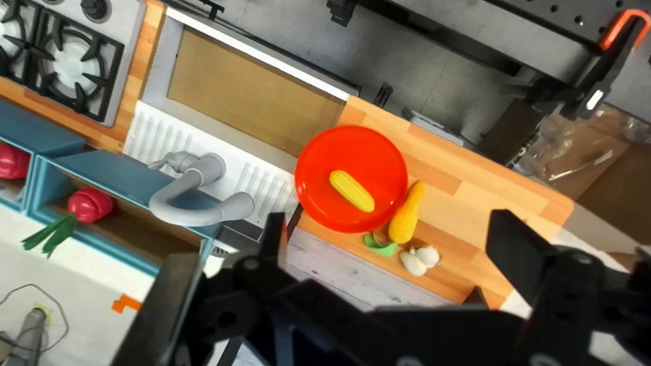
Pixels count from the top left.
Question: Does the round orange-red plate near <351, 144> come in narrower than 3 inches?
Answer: nope

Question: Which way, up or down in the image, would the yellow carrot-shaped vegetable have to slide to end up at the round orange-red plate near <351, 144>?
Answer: up

